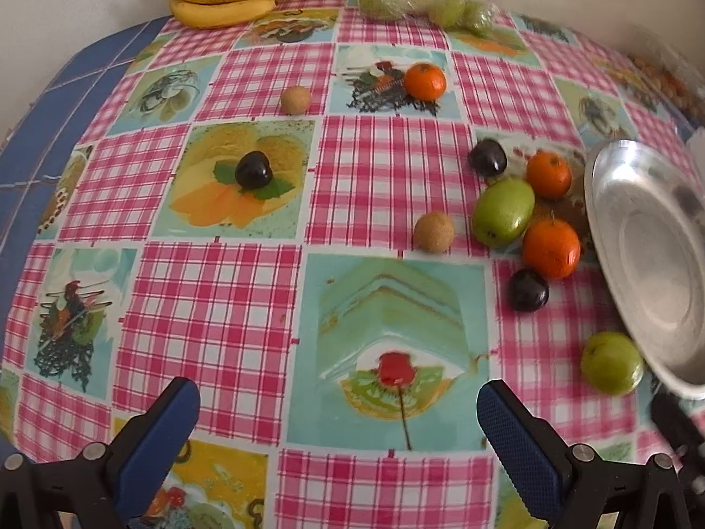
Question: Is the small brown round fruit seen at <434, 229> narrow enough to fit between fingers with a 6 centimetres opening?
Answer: yes

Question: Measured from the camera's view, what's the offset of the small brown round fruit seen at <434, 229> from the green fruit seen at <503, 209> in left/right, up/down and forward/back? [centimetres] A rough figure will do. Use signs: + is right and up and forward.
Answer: (-4, -1, +1)

